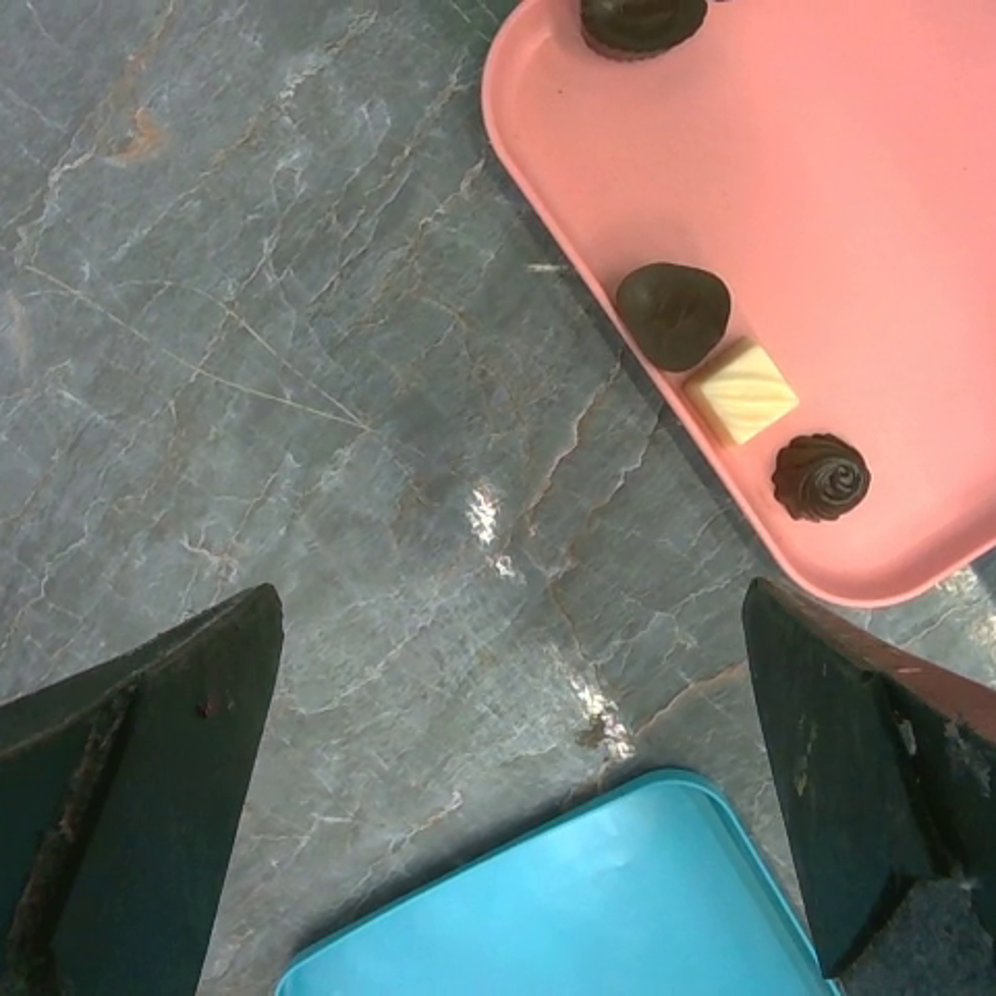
Q1. If every pixel's x were replaced by width minus x, which side would the dark swirl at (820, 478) land on, right or left?
A1. left

Q2. Which way, left or right, is the wrong direction to pan the camera to centre the dark chocolate at (671, 306)?
A2. left

Q3. In this frame rotated by 180 degrees, is the blue lid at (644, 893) to the right or left of the dark swirl?
A3. right

Q4. Would you disagree or agree with calling it a mistake to say the blue lid is left of the gripper from the camera's view?
A4. agree

